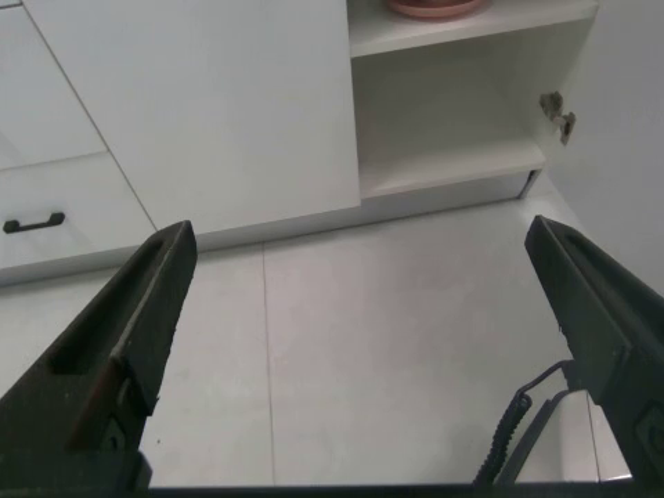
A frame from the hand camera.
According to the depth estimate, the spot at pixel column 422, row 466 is 0.653 metres from the camera.
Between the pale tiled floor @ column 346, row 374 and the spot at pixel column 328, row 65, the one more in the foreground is the spot at pixel column 328, row 65.
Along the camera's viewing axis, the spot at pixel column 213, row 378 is 0.769 metres out.
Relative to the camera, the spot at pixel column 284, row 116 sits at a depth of 0.687 metres.
